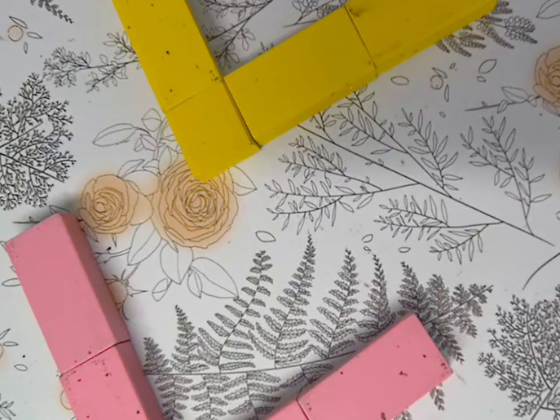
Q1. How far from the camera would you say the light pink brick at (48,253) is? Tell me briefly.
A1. Roughly 9.6 in.

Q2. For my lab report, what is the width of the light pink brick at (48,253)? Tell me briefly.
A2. About 1.3 in, judging by the image.

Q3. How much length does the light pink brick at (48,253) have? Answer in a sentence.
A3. My estimate is 2.4 in.

